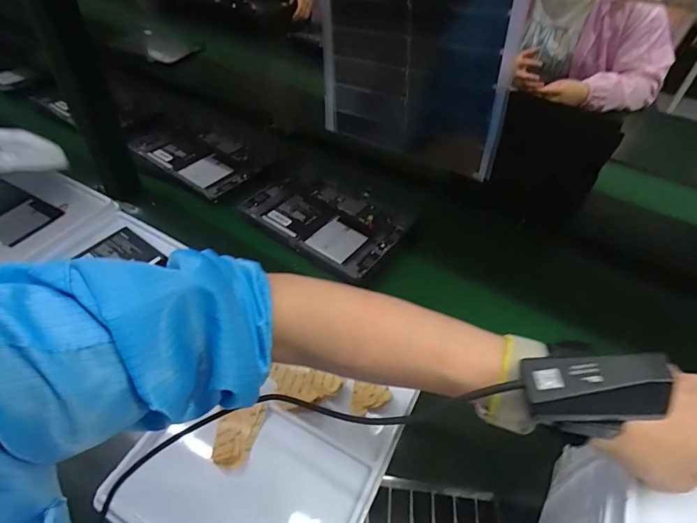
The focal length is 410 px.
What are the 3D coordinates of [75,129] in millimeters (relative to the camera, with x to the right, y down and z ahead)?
(-621, -301, 937)

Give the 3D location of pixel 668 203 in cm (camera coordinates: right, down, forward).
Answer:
(73.2, -13.4, 94.4)

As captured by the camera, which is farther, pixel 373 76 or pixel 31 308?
pixel 373 76

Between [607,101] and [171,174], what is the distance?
1061mm

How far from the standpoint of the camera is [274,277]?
1.075ft

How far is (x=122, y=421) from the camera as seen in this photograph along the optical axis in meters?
0.240

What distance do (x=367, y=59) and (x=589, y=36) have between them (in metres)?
1.062

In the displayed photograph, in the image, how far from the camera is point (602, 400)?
0.215 meters

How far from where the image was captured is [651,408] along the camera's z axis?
0.703 feet

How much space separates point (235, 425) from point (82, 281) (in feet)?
0.940

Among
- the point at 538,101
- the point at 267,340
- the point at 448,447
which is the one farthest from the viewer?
the point at 538,101

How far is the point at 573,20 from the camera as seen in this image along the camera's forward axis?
109.2cm

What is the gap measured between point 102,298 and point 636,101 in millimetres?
1307

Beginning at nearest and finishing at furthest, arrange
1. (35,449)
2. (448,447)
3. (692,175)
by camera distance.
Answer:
(35,449)
(448,447)
(692,175)

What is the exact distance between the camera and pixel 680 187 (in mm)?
926

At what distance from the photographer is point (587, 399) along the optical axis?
0.217 metres

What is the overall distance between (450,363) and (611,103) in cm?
110.6

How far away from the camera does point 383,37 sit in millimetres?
328

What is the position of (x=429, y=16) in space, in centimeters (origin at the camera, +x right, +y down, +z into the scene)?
(5.8, -17.7, 29.8)

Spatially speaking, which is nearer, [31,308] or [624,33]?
[31,308]

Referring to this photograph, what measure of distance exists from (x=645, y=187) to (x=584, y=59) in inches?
16.80

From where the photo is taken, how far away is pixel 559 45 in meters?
1.126
